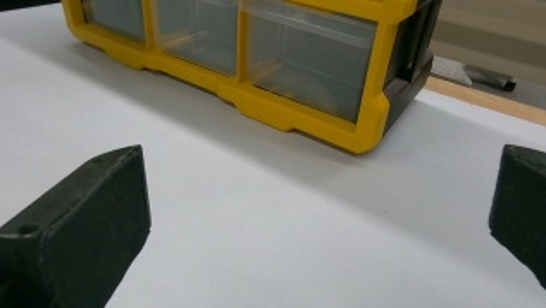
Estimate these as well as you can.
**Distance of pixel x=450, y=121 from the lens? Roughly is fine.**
Roughly 14 in

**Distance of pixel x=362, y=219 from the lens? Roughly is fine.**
Roughly 9 in

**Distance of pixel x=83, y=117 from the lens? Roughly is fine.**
Roughly 13 in

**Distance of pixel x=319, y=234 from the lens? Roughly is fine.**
Roughly 9 in

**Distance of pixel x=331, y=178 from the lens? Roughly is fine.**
Roughly 11 in

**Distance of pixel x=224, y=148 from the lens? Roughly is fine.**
Roughly 12 in

